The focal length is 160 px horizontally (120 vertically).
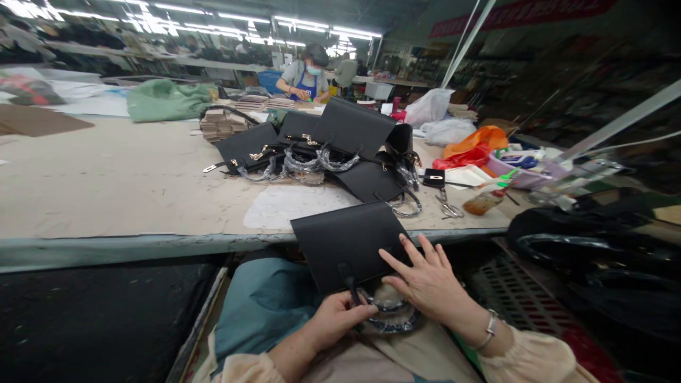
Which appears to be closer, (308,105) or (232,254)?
(232,254)

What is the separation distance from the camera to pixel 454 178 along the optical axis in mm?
722

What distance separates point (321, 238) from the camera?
328 mm

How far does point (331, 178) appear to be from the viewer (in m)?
0.59

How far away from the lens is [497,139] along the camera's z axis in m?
0.72

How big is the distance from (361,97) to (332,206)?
17.855ft

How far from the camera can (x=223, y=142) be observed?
59.8 centimetres

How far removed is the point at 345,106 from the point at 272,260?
1.930 feet

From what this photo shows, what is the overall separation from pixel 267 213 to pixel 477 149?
3.095ft

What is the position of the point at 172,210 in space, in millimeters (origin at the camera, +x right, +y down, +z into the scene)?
(-430, 50, 434)

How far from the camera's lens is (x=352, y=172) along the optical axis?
21.10 inches

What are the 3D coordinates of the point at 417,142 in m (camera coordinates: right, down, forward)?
(0.511, -0.443, 1.025)

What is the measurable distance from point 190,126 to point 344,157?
850 millimetres

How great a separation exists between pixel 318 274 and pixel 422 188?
22.04 inches

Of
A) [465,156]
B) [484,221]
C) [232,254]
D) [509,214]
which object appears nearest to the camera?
[232,254]

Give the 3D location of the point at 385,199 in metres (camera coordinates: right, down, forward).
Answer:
(0.156, 0.011, 0.516)

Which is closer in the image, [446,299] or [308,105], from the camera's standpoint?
[446,299]

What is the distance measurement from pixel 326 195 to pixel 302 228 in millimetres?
235

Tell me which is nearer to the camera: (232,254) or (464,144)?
(232,254)

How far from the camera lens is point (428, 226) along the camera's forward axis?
0.49m

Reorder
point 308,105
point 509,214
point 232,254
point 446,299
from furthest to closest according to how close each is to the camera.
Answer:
1. point 308,105
2. point 509,214
3. point 232,254
4. point 446,299

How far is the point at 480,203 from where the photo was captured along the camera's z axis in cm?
52.6

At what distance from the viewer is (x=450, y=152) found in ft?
2.73
